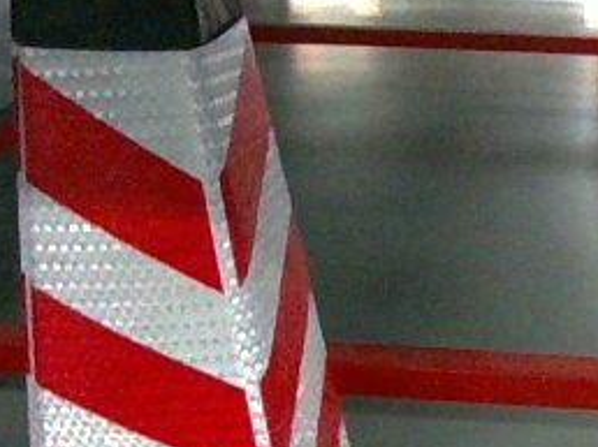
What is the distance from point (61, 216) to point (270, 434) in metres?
0.176

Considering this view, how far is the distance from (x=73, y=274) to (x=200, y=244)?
3.06 inches

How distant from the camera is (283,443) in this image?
599mm

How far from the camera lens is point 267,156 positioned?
1.987 ft

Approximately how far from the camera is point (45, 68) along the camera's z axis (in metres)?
0.528

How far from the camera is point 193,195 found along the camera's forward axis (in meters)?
0.533

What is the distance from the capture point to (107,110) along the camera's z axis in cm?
52.7

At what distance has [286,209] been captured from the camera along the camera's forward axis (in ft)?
2.075

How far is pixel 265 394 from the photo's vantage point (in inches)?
22.60

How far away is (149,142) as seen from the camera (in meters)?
0.528

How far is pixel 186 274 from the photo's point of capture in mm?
549

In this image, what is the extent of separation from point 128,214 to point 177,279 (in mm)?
44

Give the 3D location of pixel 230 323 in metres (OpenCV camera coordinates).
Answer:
(-0.039, 0.059, 0.555)

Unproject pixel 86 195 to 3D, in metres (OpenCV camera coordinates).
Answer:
(-0.114, -0.014, 0.545)

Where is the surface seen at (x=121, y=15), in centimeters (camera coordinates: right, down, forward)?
(-8.7, -10.5, 51.2)
